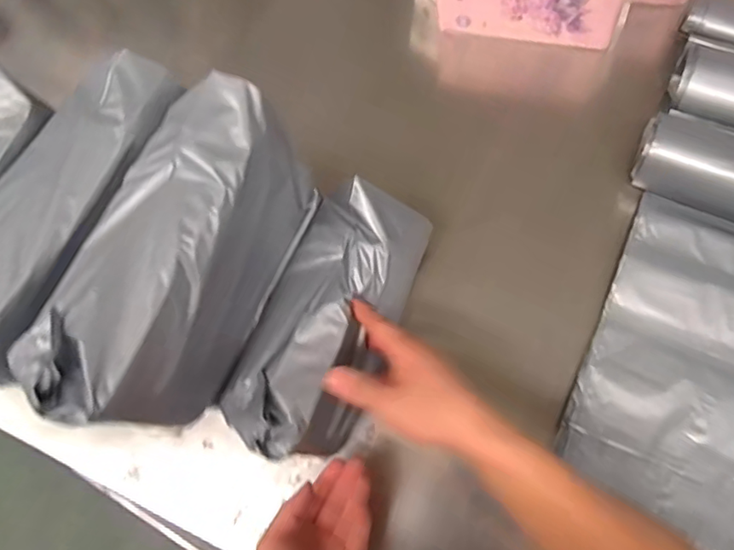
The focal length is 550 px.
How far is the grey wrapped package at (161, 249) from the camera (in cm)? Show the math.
Edges: (259, 91), (46, 418)
Actual span ≈ 32.5 cm
Span in the image = √((259 − 46)² + (418 − 91)²) = 390 px
Distance from the camera = focal length × actual span ÷ span in the image = 550 × 32.5 ÷ 390 = 45.8 cm
